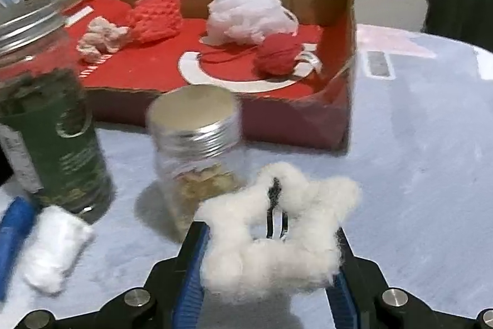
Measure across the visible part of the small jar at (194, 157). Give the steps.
Real size ≈ 3.8 cm
Opposite edges: (156, 166), (241, 147)
Size in pixels = sqrt((241 - 156)^2 + (166 - 147)^2) = 87 px
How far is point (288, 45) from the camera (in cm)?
29.6
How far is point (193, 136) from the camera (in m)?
0.131
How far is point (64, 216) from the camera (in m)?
0.157
